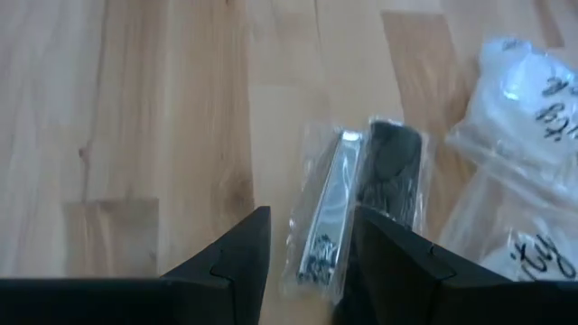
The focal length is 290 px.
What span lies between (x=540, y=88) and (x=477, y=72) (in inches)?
1.85

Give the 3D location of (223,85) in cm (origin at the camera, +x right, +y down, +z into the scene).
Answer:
(-3.6, -4.3, 15.7)

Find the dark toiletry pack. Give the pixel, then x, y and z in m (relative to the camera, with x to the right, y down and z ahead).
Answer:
[392, 171], at (0.053, 0.004, 0.153)

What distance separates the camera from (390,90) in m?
0.172

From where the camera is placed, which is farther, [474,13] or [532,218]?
[474,13]

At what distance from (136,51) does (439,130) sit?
6.85 inches

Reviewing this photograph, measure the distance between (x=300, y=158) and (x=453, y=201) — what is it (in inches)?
3.36

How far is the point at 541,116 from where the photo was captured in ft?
0.451

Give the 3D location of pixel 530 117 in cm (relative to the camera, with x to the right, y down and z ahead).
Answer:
(11.5, -2.3, 13.8)

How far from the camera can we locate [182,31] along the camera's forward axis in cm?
16.4

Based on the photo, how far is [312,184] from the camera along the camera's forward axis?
147 mm

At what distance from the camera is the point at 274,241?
13.7 centimetres

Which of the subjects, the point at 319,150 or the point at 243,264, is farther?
the point at 319,150

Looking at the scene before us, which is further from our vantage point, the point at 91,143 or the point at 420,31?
the point at 420,31

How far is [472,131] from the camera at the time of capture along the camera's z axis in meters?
0.147

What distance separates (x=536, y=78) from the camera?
0.485 feet

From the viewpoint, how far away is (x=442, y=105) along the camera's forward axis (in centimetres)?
17.4

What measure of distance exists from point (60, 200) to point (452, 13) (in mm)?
255
